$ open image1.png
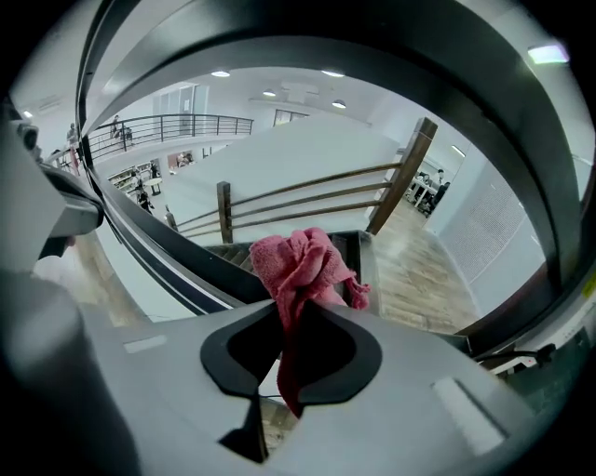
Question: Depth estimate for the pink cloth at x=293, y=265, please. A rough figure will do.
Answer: 0.1 m.

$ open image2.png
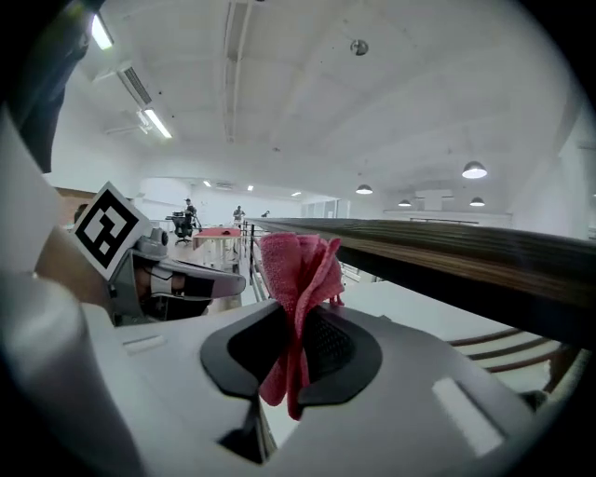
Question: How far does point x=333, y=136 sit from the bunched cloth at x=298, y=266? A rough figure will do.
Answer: That's roughly 4.0 m.

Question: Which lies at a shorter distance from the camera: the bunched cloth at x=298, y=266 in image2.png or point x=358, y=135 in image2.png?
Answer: The bunched cloth at x=298, y=266 in image2.png is nearer.

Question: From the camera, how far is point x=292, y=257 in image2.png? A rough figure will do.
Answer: 0.1 m.

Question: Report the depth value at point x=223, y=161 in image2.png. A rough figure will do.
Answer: Point x=223, y=161 in image2.png sits about 3.5 m away.

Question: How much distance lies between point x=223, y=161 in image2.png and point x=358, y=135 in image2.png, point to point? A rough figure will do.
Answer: It comes to 3.7 m.

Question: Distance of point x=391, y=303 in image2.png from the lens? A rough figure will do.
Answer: 1.3 m or so.

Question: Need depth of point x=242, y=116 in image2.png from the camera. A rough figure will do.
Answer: 2.5 m, roughly.

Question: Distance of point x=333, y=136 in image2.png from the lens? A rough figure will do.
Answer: 3.1 m from the camera.

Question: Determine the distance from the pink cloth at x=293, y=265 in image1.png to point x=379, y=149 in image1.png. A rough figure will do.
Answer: It's about 1.3 m.

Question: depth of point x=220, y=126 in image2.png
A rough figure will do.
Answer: The camera is 2.6 m from point x=220, y=126 in image2.png.

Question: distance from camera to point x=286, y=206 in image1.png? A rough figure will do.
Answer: It's roughly 1.5 m from the lens.

